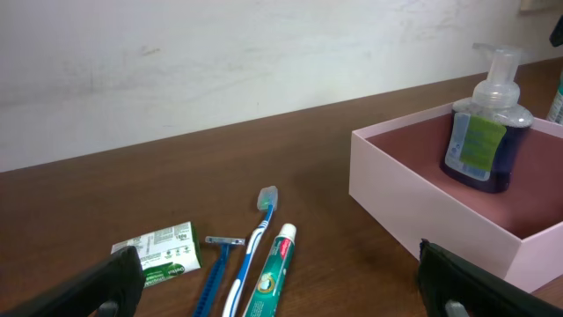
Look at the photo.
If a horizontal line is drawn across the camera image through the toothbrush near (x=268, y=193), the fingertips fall below it.
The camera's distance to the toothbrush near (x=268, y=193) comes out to 0.38 m.
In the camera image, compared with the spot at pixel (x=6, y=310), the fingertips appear higher.
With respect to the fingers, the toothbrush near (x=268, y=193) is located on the left.
